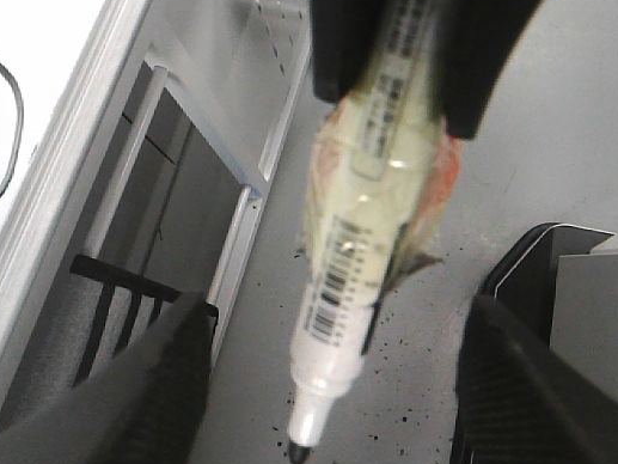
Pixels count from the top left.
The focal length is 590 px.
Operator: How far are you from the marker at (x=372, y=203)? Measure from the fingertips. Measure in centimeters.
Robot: 3.5 cm
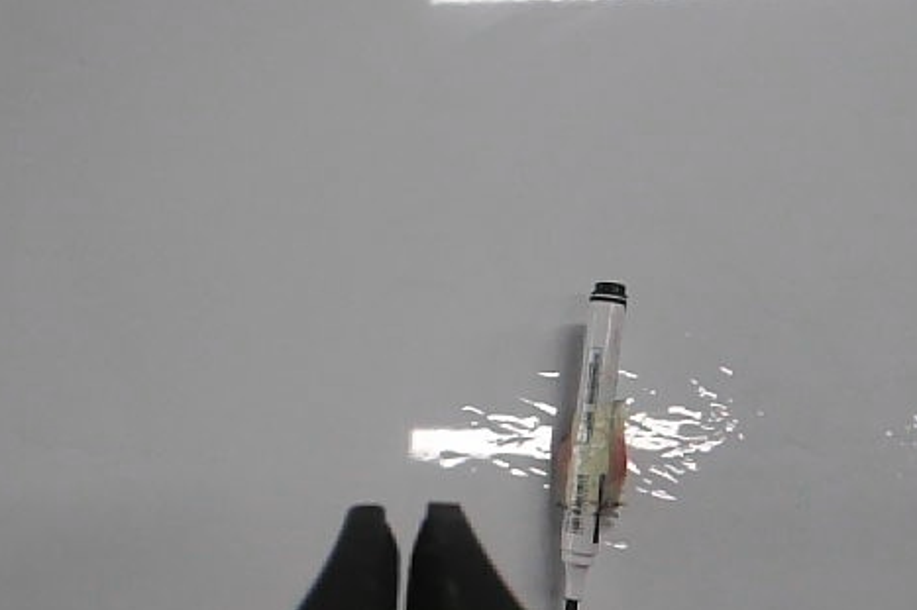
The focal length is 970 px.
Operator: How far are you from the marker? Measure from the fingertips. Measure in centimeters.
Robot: 28.8 cm
